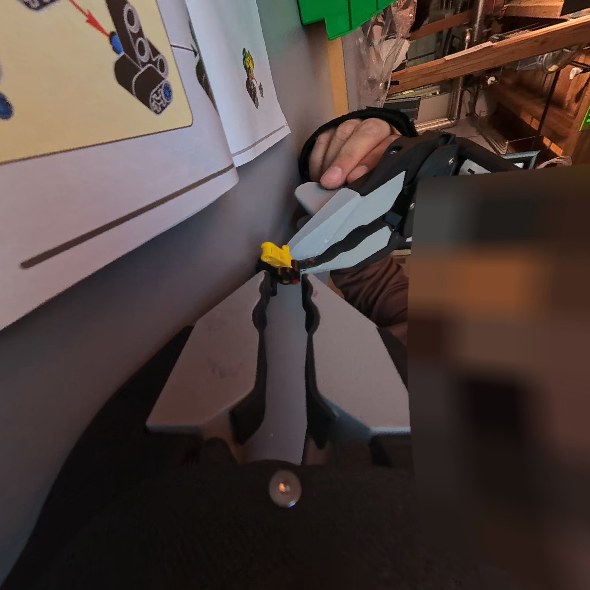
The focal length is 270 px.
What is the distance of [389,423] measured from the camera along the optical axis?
0.213ft

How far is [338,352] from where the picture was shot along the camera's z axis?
8.5 cm

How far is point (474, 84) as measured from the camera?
5.073 metres

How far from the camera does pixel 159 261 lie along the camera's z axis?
0.298ft

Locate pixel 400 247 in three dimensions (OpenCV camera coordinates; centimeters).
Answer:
(32.8, -14.9, 85.2)

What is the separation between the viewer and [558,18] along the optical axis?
351.5cm

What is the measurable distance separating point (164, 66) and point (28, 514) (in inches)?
4.11

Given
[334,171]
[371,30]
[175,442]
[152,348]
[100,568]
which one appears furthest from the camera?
[371,30]

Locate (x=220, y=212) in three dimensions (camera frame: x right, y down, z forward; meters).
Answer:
(-0.035, -0.039, 0.128)

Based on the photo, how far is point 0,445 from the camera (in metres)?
0.050

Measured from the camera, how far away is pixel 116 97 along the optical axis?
0.056 metres

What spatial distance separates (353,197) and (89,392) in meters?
0.158

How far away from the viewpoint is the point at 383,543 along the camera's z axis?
43 mm

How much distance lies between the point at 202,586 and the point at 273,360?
14.1cm

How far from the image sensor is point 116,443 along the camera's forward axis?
0.059 meters

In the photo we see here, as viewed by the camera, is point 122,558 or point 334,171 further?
point 334,171

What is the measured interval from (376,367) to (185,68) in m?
0.098

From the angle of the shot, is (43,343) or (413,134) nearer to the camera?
(43,343)

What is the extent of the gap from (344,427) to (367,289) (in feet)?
1.361

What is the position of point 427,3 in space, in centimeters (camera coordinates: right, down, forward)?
(132.4, -291.0, 278.5)

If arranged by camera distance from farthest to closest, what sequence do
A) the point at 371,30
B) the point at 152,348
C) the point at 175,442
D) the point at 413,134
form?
the point at 371,30 → the point at 413,134 → the point at 152,348 → the point at 175,442

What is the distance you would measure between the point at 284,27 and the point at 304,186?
0.156 m

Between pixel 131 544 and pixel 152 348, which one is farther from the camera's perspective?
pixel 152 348
